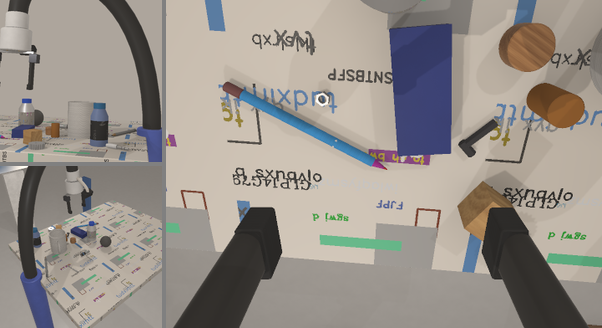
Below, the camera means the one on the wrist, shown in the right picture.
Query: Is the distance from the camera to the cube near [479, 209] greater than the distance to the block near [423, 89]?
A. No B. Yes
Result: B
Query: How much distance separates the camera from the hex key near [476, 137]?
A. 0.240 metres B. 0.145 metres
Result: A
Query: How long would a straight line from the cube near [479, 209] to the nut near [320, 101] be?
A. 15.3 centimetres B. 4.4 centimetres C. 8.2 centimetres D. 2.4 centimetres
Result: A
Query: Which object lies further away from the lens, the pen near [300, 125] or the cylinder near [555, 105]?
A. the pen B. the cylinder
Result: A
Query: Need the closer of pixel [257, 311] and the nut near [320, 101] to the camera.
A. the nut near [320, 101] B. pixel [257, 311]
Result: A
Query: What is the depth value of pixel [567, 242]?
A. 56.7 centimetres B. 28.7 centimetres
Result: B
